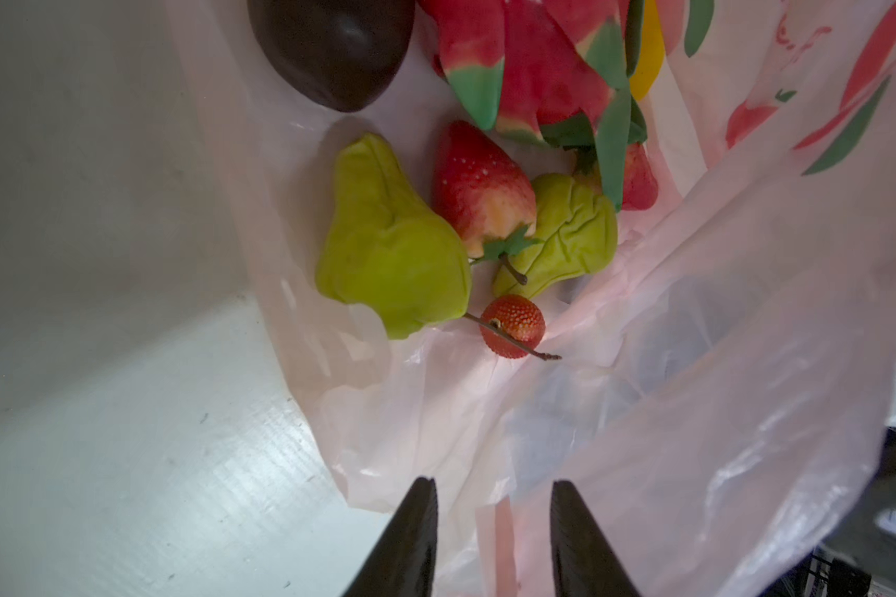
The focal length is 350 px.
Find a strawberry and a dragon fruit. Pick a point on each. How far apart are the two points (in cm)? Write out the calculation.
Strawberry: at (484, 195), depth ≈ 16.9 cm
Dragon fruit: at (536, 52), depth ≈ 13.6 cm
Offset across the image ≈ 4.8 cm
Depth offset = 16.9 - 13.6 = 3.3 cm
Distance = √(offset across the image² + depth offset²) = √(4.8² + 3.3²) = 5.8 cm
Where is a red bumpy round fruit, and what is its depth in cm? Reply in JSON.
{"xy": [512, 312], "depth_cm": 19.4}
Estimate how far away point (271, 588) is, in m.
0.167
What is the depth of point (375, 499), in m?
0.196
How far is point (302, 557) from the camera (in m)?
0.175
